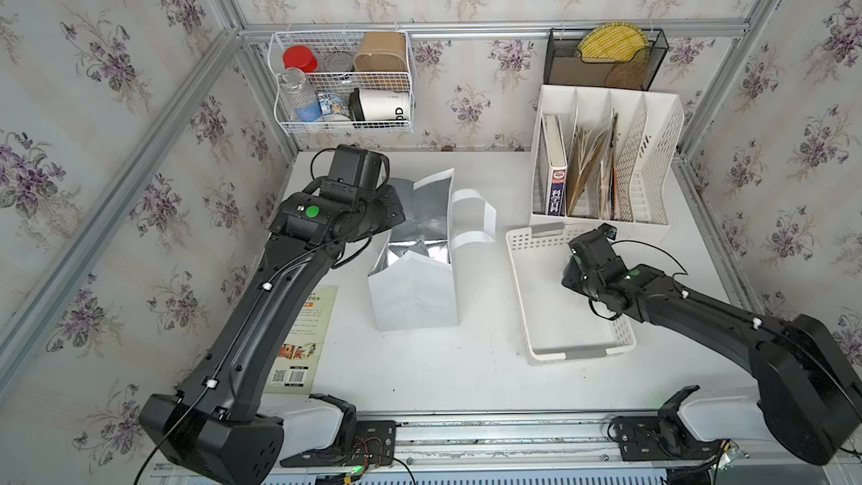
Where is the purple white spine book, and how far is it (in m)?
(554, 139), 0.908 m
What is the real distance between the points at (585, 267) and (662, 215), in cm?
39.5
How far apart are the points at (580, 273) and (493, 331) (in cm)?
26.4
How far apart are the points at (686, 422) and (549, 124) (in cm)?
61.6
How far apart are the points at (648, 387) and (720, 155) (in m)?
0.663
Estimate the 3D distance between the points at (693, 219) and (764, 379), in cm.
69.7
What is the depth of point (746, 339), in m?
0.468
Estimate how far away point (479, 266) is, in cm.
97.7
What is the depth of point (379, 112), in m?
0.945
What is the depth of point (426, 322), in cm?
87.2
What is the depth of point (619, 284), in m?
0.638
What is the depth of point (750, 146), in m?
1.017
